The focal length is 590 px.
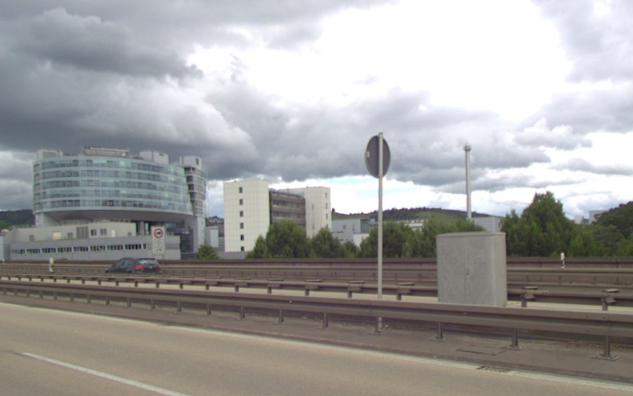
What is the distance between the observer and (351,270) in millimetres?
29727

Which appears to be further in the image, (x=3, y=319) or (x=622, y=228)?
(x=622, y=228)

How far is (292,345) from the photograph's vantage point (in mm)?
10388

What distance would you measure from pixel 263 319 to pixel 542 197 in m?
25.9

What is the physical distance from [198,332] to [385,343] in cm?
485

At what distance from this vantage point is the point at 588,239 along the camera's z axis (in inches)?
1292

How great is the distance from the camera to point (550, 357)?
8.00m

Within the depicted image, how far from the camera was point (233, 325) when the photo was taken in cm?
1308

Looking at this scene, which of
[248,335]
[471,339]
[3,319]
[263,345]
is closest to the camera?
[471,339]

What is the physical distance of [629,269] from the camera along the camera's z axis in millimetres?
20673

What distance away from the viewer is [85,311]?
58.4 feet

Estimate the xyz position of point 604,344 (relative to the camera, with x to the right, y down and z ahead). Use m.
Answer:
(4.23, 2.08, 8.50)

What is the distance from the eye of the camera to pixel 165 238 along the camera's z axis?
44967mm

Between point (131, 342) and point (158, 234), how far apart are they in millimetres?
34658

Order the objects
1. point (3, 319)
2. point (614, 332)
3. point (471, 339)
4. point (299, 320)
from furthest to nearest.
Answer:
1. point (3, 319)
2. point (299, 320)
3. point (471, 339)
4. point (614, 332)

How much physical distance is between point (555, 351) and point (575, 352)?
29 centimetres

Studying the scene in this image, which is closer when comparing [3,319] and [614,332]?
[614,332]

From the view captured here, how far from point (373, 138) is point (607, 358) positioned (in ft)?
17.1

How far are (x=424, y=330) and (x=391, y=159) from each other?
312 centimetres

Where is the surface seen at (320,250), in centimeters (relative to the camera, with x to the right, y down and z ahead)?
(40, 450, 5185)

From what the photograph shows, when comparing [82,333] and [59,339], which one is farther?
[82,333]

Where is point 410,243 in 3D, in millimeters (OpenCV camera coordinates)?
(6294, 2976, 39417)

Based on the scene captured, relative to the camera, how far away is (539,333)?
9.16 metres
